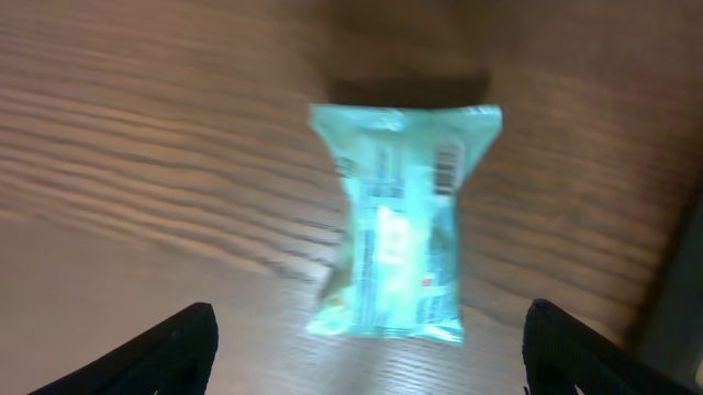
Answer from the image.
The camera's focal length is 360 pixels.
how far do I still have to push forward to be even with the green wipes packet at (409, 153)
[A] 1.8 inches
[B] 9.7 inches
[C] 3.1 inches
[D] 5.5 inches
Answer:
C
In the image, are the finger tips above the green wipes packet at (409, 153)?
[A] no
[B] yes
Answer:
A
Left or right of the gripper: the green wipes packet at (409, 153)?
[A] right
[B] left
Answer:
A
